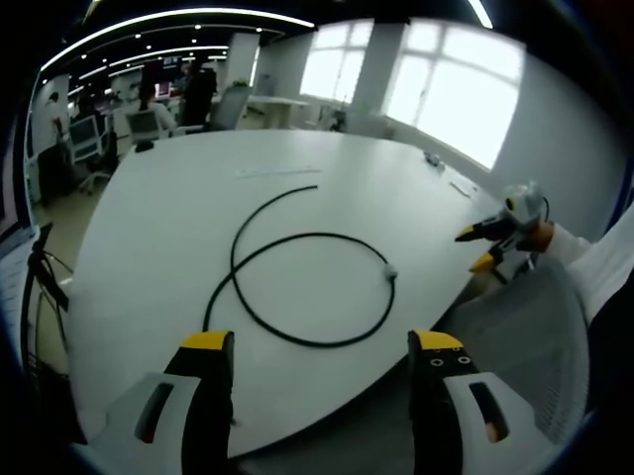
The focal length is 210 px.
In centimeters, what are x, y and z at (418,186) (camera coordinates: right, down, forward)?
(43.2, -22.9, 82.9)

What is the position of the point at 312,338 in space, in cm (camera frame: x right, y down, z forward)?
(-1.0, 13.3, 25.5)

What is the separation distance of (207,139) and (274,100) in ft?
8.758

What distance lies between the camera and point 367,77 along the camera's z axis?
2374mm

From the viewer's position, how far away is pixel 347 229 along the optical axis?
461 millimetres

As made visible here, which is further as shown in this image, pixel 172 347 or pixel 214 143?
pixel 214 143

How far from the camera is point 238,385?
0.184m

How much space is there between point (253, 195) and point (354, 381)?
444 mm

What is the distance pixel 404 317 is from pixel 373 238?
0.196 m

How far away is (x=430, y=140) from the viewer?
207.5cm

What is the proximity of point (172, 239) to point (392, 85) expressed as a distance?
10.052 feet

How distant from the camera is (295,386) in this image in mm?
200

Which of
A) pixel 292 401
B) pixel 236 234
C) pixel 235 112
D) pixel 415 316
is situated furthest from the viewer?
pixel 235 112

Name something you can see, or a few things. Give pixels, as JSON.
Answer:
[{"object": "cable", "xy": [312, 235]}]

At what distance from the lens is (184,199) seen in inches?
16.40

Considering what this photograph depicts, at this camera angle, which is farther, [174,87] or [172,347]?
[174,87]

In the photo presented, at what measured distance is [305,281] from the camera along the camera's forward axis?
1.077 feet

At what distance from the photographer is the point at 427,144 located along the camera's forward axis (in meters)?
2.126
